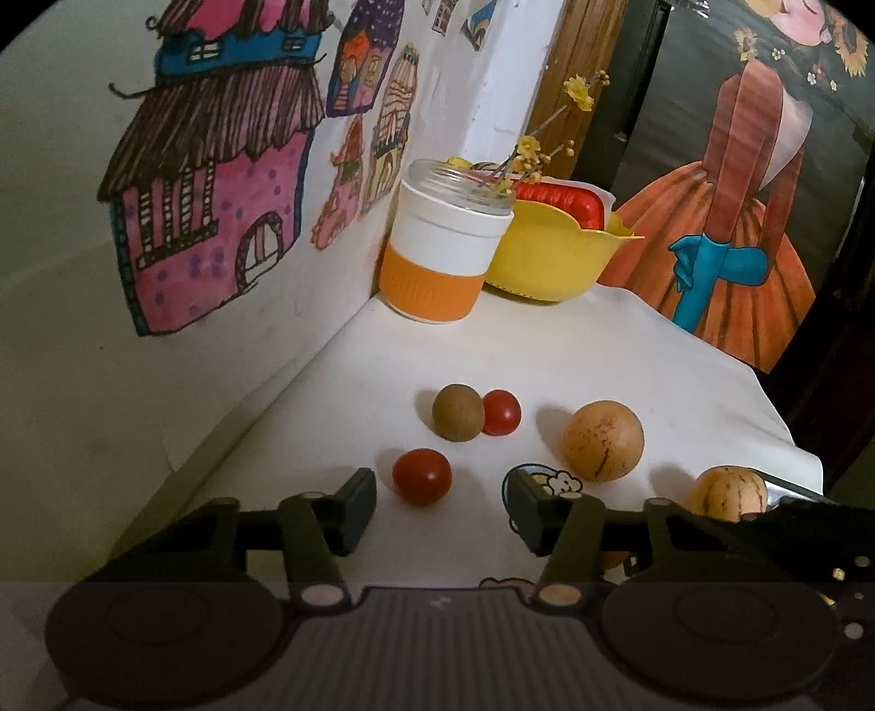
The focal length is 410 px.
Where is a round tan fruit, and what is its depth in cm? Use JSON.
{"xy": [602, 443], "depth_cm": 19.6}
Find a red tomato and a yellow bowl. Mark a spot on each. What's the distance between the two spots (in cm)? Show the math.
Red tomato: pixel (420, 472), depth ≈ 16.2 cm
Yellow bowl: pixel (545, 257), depth ≈ 32.8 cm
Gap in the image plane ≈ 17.2 cm
Depth gap = 32.8 − 16.2 = 16.6 cm
Straight-line distance = √(gap in the image plane² + depth gap²) = √(17.2² + 16.6²) = 23.9 cm
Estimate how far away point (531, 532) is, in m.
0.114
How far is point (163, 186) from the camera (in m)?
0.070
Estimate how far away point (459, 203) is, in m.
0.246
